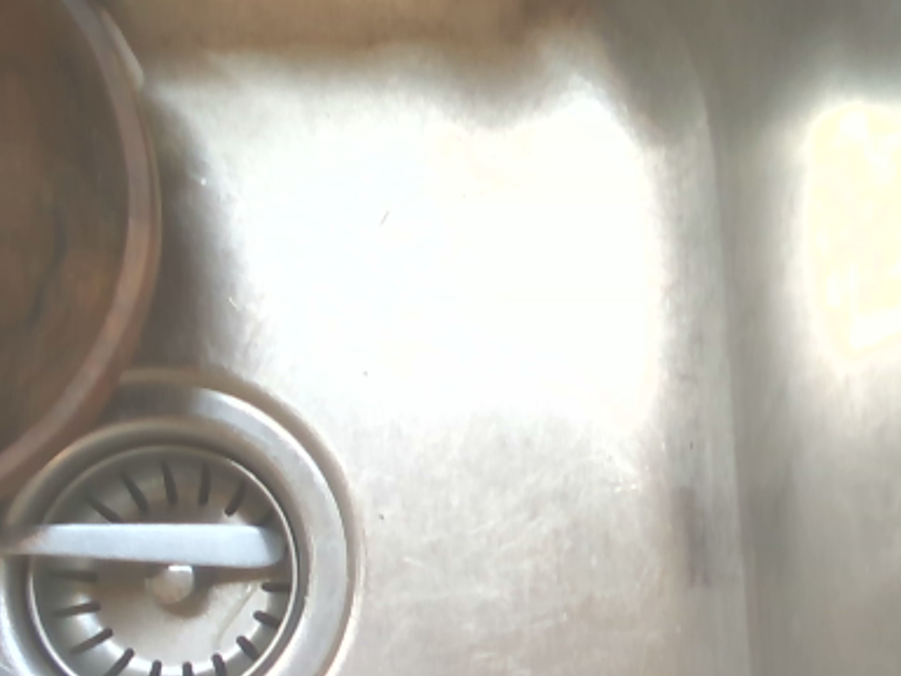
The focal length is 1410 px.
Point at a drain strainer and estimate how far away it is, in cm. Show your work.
Location: (167, 639)
Edges: (29, 577), (298, 577)
Apparent size = 298 - 29 = 269 px
Real size ≈ 7.6 cm
Distance = focal length × real size / apparent size = 1410 × 7.6 / 269 = 39.8 cm
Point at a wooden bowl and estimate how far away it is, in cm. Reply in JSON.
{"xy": [10, 66], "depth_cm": 38.2}
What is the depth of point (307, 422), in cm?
40.4
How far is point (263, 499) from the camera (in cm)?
40.5
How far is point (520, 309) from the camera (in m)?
0.408
